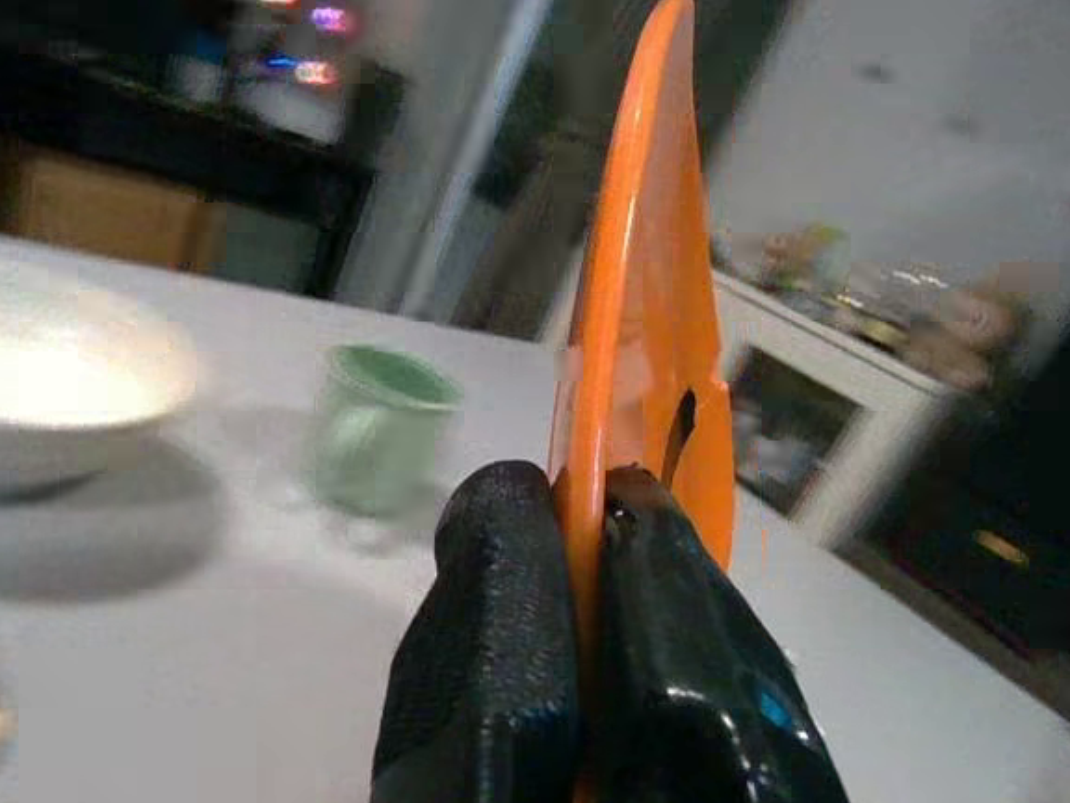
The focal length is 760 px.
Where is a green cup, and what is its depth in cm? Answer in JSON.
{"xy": [376, 428], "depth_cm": 44.0}
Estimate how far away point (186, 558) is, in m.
0.376
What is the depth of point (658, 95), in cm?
9.2
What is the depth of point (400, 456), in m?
0.458
